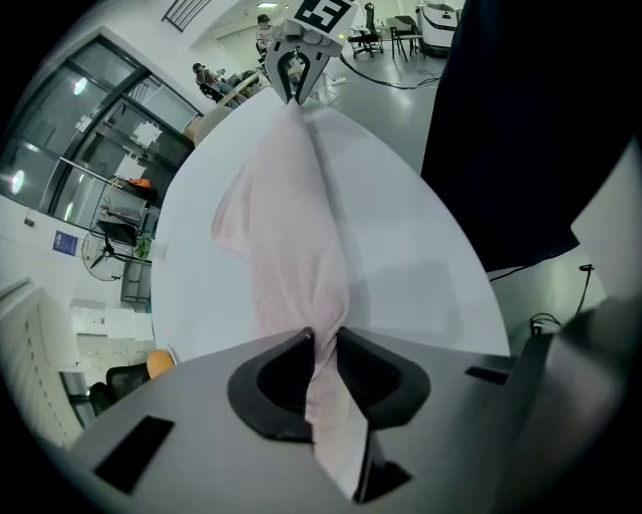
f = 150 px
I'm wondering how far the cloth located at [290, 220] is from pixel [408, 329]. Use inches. 5.6 in
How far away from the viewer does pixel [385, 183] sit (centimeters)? 13.8 cm from the camera.
